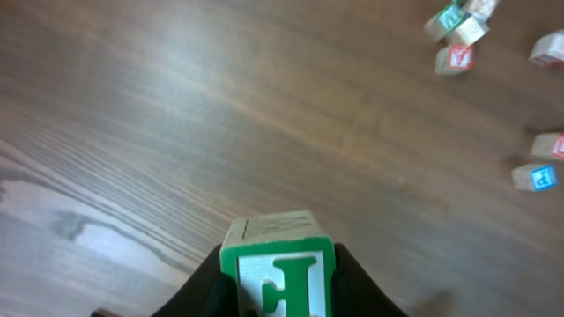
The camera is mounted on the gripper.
Input: Camera-to-point 388,181 range, in millimeters?
Output: 414
Input: What is the distance between point 548,161 and point 438,134, measured point to point, in millimeters?
Output: 171
Input: 200 millimeters — is point 129,69 closer than that to the camera?
Output: Nope.
Input: Judging from the image, how far is point 129,69 from point 388,181, in millimeters?
Output: 402
Input: What's the depth to point 114,302, in millimeters?
Output: 417
Input: How far does point 510,71 lie from the point of view of this shot, in millimeters?
Output: 408
Input: Give an estimate of the distance between point 426,166 and point 510,71. Answer in millimeters.
Output: 182
Input: How far is point 548,161 from me, looking through this camera, in millimeters?
Output: 416
